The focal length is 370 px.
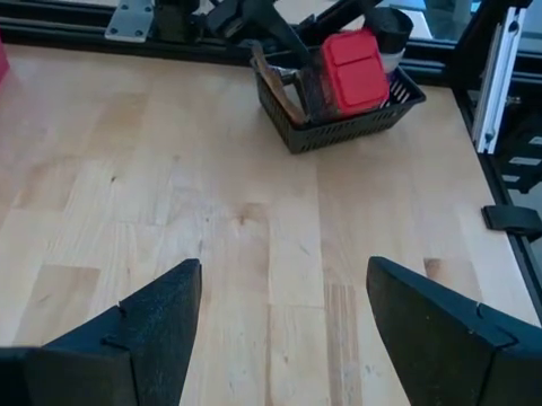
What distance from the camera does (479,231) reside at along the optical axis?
1.188ft

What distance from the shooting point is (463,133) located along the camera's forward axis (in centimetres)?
44.2

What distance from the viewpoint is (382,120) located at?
389 millimetres

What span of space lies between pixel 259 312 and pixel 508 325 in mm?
237

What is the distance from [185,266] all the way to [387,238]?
0.915ft

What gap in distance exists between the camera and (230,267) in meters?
0.307

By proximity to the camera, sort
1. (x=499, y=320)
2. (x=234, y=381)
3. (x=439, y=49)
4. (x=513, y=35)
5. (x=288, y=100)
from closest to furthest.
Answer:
(x=499, y=320) → (x=234, y=381) → (x=288, y=100) → (x=513, y=35) → (x=439, y=49)

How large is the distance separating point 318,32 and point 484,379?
41.8cm

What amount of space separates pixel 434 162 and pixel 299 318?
23.5 cm

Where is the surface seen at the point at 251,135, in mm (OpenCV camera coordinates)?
(-22, -72, 395)

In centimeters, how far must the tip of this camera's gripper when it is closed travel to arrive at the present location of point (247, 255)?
20.9

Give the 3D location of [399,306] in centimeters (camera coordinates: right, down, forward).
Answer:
(3.0, 2.5, 8.9)

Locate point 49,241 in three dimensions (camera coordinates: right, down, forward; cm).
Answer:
(-18.9, 3.3, 29.8)

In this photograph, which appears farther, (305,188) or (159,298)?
(305,188)

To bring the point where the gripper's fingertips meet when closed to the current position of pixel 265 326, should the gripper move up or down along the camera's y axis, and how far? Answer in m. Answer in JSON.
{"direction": "down", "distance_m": 0.076}

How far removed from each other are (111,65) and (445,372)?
0.470 metres

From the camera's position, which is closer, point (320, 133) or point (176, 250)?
point (176, 250)

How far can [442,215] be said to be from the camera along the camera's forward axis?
1.204 ft

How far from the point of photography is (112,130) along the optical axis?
375 millimetres

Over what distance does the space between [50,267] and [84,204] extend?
0.064 meters

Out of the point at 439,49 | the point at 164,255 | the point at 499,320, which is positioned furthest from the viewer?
the point at 439,49

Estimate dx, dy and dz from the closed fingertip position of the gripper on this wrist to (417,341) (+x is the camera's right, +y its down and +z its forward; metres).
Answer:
(0.029, 0.010, -0.028)

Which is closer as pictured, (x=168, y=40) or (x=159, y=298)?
(x=159, y=298)

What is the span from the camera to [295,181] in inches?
14.49

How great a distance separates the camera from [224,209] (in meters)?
0.339

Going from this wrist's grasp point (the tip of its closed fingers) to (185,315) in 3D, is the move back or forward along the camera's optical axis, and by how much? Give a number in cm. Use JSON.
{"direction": "back", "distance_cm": 2.3}

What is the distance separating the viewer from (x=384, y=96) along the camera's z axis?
1.104 ft
